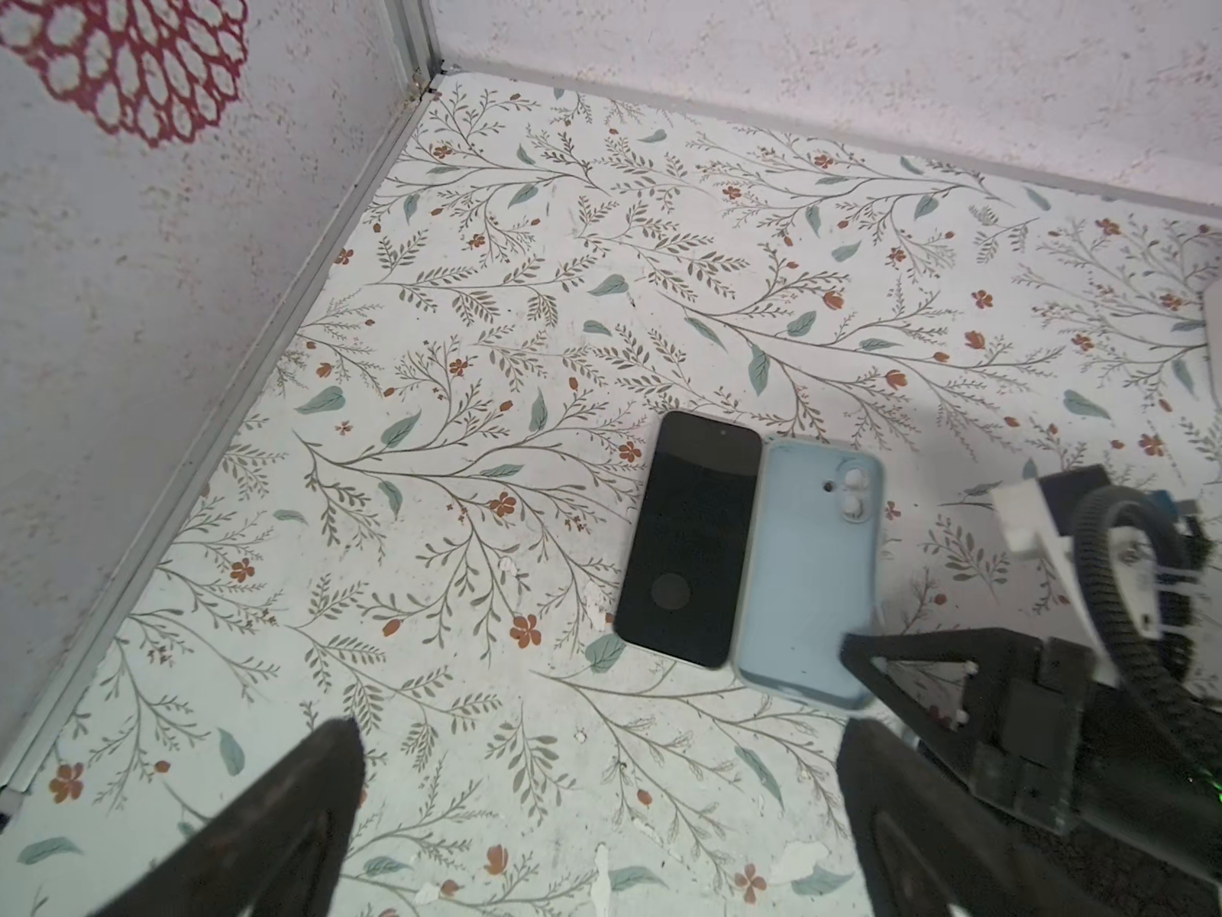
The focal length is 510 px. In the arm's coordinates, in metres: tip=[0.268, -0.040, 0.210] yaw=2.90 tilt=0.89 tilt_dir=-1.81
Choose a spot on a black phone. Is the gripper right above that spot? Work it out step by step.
Black phone: at (688, 539)
Where the gripper would land: (609, 715)
Error right in the picture ≈ 0.048 m
Error up in the picture ≈ 0.092 m
Picture right, in the arm's axes = (cos(yaw), sin(yaw)) = (cos(2.90), sin(2.90)) = (-0.971, 0.239)
Picture up, in the arm's axes = (-sin(yaw), cos(yaw)) = (-0.239, -0.971)
Move = error right × picture right + error up × picture up = 0.048 × (-0.971, 0.239) + 0.092 × (-0.239, -0.971) = (-0.069, -0.078) m
Goal = tip + move = (0.268, -0.040) + (-0.069, -0.078) = (0.199, -0.118) m
Distance to move = √((-0.069)² + (-0.078)²) = 0.104 m
Lined up (within 0.02 m)? 0.104 ≥ 0.02, so no
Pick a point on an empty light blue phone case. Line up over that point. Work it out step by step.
Empty light blue phone case: at (808, 571)
Where the gripper would land: (609, 715)
Error right in the picture ≈ 0.121 m
Error up in the picture ≈ 0.074 m
Picture right, in the arm's axes = (cos(yaw), sin(yaw)) = (cos(2.90), sin(2.90)) = (-0.971, 0.239)
Picture up, in the arm's axes = (-sin(yaw), cos(yaw)) = (-0.239, -0.971)
Move = error right × picture right + error up × picture up = 0.121 × (-0.971, 0.239) + 0.074 × (-0.239, -0.971) = (-0.135, -0.043) m
Goal = tip + move = (0.268, -0.040) + (-0.135, -0.043) = (0.133, -0.083) m
Distance to move = √((-0.135)² + (-0.043)²) = 0.142 m
Lined up before the move (within 0.02 m)? 0.142 ≥ 0.02, so no
